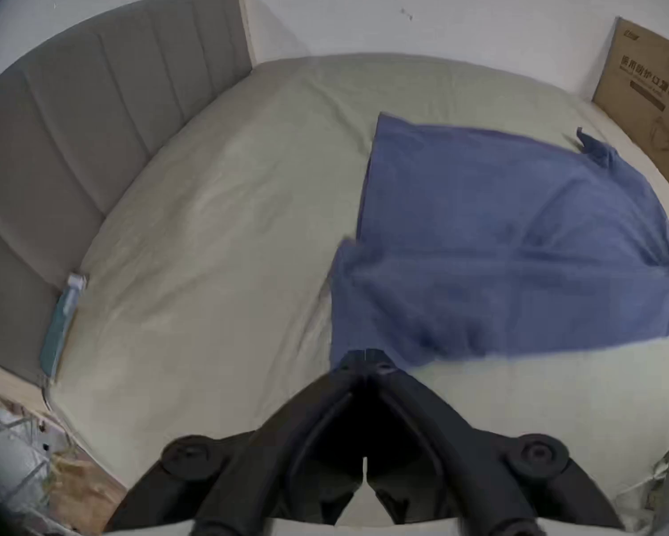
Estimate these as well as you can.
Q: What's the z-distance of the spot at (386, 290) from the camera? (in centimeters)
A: 20.5 centimeters
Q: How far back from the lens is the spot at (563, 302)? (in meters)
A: 0.179 meters
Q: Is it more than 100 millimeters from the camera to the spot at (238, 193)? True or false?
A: true
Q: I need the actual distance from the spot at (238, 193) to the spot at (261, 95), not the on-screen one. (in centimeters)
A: 38.5 centimeters
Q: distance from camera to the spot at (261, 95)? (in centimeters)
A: 50.9 centimeters
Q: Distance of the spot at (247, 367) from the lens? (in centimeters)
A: 18.9 centimeters
